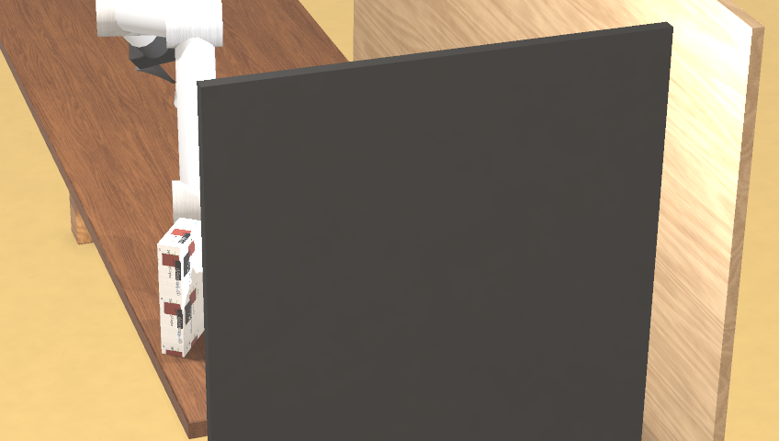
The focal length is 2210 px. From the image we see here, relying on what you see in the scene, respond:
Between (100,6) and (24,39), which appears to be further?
(24,39)

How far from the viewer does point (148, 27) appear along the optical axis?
3.51 meters

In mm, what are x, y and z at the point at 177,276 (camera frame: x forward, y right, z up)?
(3255, -312, -82)

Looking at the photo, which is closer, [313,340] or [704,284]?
[313,340]

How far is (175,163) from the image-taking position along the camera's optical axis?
3.90 meters

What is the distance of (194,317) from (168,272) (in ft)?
0.36

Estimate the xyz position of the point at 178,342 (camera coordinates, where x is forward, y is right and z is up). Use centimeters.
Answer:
(330.8, -31.5, -18.2)

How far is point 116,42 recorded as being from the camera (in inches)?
172.47

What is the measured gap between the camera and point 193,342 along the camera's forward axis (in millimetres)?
3348

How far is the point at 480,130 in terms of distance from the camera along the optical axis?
2900mm

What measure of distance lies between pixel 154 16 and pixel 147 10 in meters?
0.03

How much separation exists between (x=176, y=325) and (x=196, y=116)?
1.118ft

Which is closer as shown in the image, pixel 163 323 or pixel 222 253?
pixel 222 253

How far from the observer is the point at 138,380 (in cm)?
481.1

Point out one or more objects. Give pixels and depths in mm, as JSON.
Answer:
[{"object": "box", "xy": [181, 287], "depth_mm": 3261}]

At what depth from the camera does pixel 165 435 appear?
4622mm

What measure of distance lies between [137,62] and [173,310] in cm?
62.7

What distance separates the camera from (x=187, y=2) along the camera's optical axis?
3.41 m
